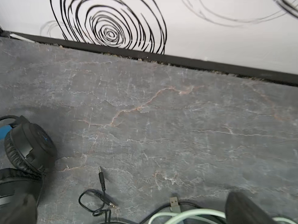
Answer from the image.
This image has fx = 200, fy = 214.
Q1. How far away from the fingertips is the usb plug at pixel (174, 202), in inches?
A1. approx 11.1 in

